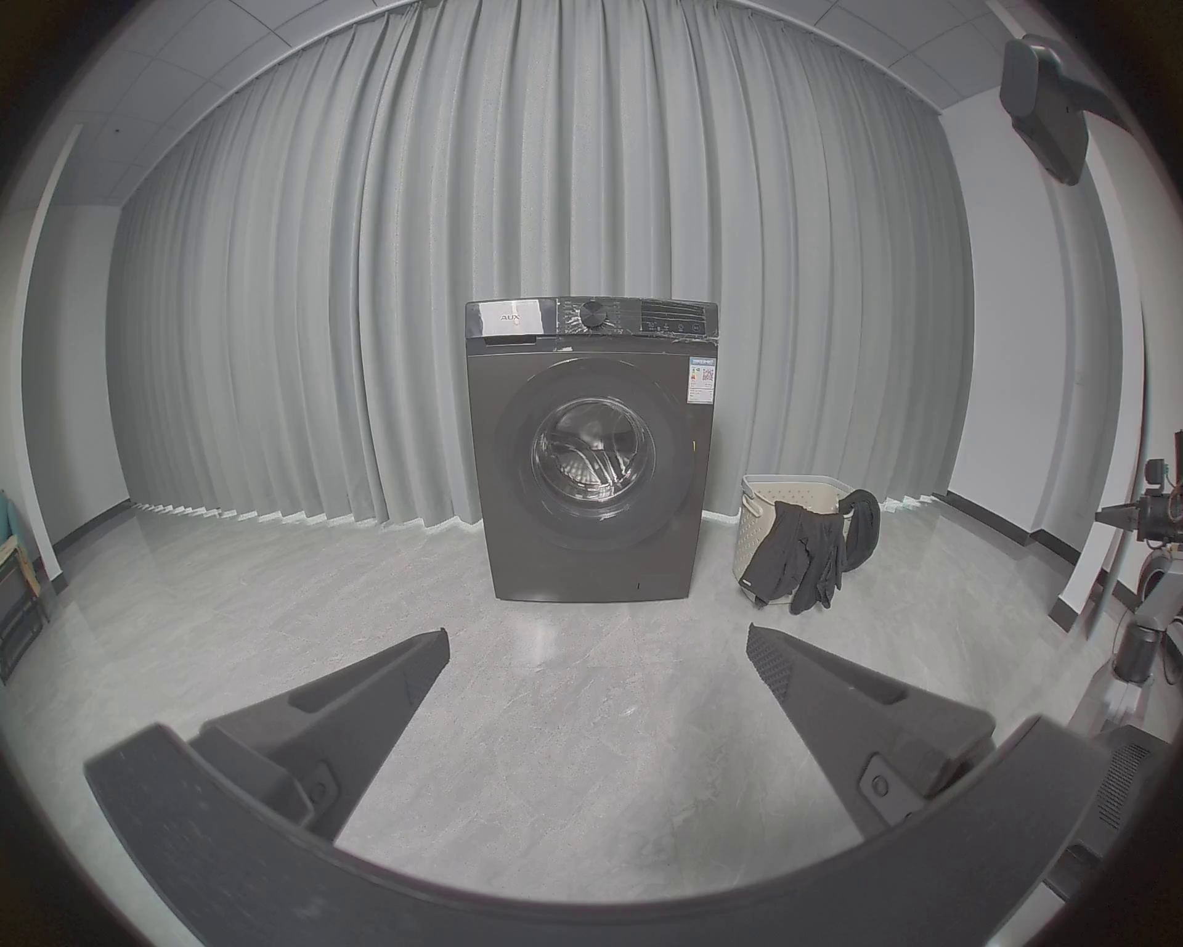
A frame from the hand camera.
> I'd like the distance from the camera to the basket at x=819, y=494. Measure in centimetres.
100.1 centimetres.
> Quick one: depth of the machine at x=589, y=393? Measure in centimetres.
72.5 centimetres.
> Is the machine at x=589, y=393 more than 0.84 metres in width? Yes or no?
No.
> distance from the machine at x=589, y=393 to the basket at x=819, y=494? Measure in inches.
35.8 inches.
